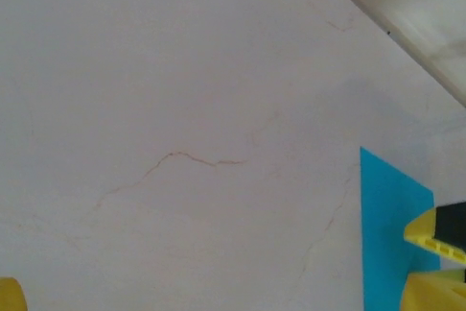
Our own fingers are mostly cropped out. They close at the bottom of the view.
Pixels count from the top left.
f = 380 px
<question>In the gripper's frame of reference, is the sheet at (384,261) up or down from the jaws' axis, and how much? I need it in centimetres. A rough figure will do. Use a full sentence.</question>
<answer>The up/down offset of the sheet at (384,261) from the tool axis, in the gripper's frame, is 21 centimetres down.</answer>
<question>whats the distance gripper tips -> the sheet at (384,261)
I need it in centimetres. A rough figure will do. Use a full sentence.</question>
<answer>The sheet at (384,261) is located 38 centimetres from the end effector's fingertips.</answer>
